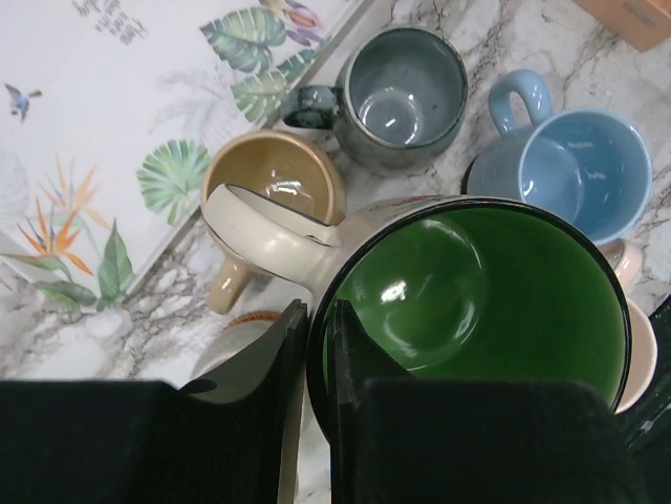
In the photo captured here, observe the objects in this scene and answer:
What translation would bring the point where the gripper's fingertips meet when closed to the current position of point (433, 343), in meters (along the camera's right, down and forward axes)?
(0.054, 0.025, 0.057)

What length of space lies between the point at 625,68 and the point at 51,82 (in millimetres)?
492

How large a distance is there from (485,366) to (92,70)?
378 mm

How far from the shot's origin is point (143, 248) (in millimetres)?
352

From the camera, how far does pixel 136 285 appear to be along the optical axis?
35.4 centimetres

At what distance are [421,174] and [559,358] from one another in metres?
0.229

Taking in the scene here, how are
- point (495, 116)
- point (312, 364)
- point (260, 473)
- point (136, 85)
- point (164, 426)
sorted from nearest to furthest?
point (164, 426) < point (260, 473) < point (312, 364) < point (495, 116) < point (136, 85)

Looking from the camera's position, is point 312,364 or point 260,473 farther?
point 312,364

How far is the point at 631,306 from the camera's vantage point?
10.34 inches

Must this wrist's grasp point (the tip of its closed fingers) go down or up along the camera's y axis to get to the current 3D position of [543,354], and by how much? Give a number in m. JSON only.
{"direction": "down", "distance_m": 0.020}

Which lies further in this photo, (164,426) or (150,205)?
(150,205)

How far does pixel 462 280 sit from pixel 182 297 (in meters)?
0.252

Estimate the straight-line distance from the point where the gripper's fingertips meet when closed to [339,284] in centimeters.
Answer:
3.1

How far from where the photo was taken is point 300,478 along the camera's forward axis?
0.364 m

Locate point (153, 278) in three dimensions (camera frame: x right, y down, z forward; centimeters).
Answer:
(-16.2, 1.8, 35.7)

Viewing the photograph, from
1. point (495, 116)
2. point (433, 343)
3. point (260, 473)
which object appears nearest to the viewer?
point (260, 473)

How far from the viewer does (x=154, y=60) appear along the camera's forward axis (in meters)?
0.343

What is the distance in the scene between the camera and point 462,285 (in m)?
0.204

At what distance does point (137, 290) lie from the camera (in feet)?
1.170

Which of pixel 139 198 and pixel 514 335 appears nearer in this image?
pixel 514 335

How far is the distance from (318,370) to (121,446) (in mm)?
99

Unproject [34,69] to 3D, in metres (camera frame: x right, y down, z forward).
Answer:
(-0.257, -0.158, 0.343)

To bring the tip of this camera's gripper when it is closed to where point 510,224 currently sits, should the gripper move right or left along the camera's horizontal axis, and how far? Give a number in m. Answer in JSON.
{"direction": "right", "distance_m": 0.072}

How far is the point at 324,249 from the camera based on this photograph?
141 millimetres

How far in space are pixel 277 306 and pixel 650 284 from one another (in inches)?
13.04

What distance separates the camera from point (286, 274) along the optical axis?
0.140 meters

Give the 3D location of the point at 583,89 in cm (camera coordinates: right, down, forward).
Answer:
(21.3, -14.6, 35.5)
